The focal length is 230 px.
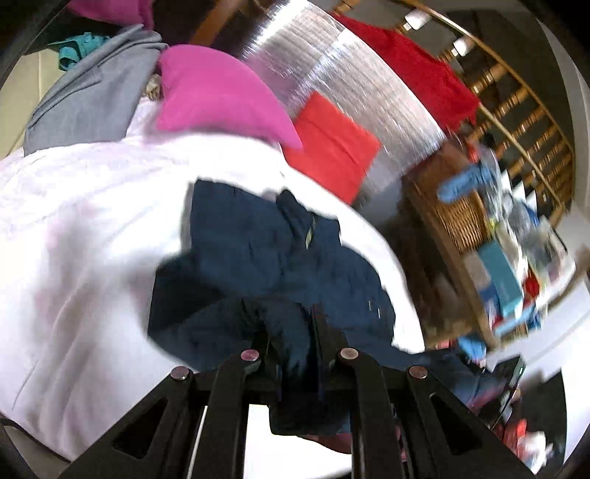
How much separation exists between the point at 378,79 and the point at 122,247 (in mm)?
985

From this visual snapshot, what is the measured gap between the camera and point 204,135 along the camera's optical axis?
40.5 cm

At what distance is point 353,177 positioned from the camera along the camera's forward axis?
0.836 metres

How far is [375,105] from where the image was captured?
2.492 feet

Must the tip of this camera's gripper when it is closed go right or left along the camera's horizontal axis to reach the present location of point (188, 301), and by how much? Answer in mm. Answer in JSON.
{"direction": "left", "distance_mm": 118}

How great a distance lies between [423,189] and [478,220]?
289 mm

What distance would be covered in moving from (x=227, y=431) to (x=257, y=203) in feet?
1.241

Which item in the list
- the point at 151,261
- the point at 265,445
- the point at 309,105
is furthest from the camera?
the point at 309,105

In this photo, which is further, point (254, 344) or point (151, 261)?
point (151, 261)

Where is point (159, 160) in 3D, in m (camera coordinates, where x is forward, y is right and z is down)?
(0.345, -0.255, -0.173)

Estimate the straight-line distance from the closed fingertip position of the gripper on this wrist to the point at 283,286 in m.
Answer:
0.198

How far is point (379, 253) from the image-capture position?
767 mm

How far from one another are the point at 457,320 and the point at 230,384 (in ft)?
3.332

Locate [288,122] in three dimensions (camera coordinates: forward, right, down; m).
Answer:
(0.470, -0.018, -0.304)

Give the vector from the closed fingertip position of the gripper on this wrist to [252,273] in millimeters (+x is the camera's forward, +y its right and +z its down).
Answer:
(175, -59, -6)

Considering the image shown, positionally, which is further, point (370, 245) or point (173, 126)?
point (370, 245)

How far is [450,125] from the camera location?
0.745 meters

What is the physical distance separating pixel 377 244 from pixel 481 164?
0.538 metres

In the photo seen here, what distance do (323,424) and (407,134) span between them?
3.567 ft

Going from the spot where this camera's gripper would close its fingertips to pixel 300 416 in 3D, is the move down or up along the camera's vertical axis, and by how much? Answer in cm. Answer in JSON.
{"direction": "down", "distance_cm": 3.4}

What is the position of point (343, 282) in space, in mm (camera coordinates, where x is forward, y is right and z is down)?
(413, 88, 56)

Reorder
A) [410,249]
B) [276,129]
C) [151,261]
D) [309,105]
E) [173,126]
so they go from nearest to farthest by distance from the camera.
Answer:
1. [151,261]
2. [173,126]
3. [276,129]
4. [309,105]
5. [410,249]

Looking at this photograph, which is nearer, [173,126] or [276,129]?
[173,126]

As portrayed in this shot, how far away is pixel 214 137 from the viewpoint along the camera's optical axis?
41.6 centimetres

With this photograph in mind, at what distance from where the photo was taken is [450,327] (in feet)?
2.541

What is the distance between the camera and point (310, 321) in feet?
0.344

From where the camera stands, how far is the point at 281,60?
634 mm
